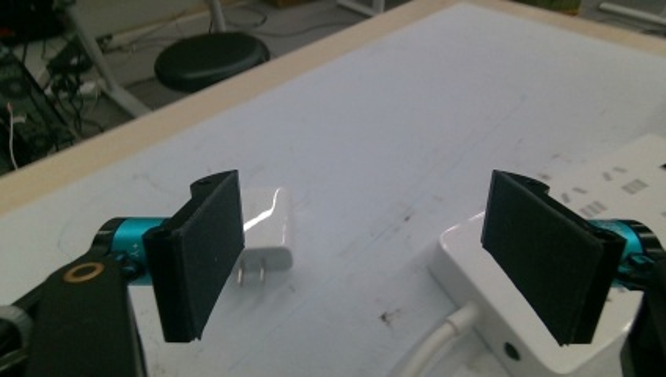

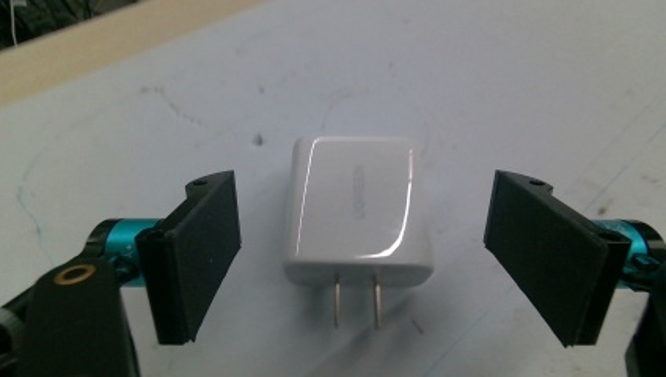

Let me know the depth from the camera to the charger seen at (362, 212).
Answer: Measured from the camera, the charger seen at (362, 212) is 10.7 cm away.
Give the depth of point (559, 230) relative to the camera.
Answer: In camera coordinates, point (559, 230) has a depth of 7.4 cm.
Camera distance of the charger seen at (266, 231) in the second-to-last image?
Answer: From where the picture was taken, the charger seen at (266, 231) in the second-to-last image is about 20.4 cm away.
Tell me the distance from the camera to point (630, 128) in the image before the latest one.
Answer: Seen from the camera, point (630, 128) in the image before the latest one lies at a depth of 31.6 cm.
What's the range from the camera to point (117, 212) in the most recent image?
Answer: From where the picture was taken, point (117, 212) in the most recent image is about 13.6 cm away.
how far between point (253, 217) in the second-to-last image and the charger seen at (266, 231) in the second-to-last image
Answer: Straight-line distance, point (253, 217) in the second-to-last image to the charger seen at (266, 231) in the second-to-last image: 1.4 cm.
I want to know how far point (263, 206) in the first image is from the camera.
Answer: The distance between the lens and point (263, 206) in the first image is 21.8 cm.
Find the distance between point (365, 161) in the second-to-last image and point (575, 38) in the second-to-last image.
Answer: From point (365, 161) in the second-to-last image to point (575, 38) in the second-to-last image it is 38.0 cm.
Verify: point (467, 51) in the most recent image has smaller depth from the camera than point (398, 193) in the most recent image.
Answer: No
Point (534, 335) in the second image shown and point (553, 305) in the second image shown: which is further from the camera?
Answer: Ranking point (534, 335) in the second image shown and point (553, 305) in the second image shown by depth, the farther comes out as point (534, 335) in the second image shown.
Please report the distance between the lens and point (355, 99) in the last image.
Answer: Along the camera's viewing axis, point (355, 99) in the last image is 16.9 cm out.
